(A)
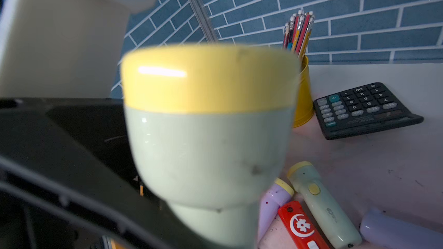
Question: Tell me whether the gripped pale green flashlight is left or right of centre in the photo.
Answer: right

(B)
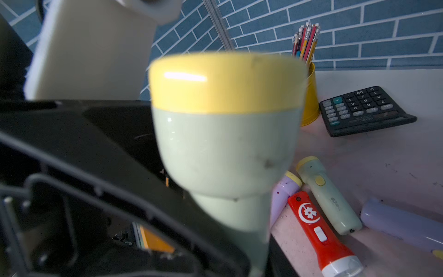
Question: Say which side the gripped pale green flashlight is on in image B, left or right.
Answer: right

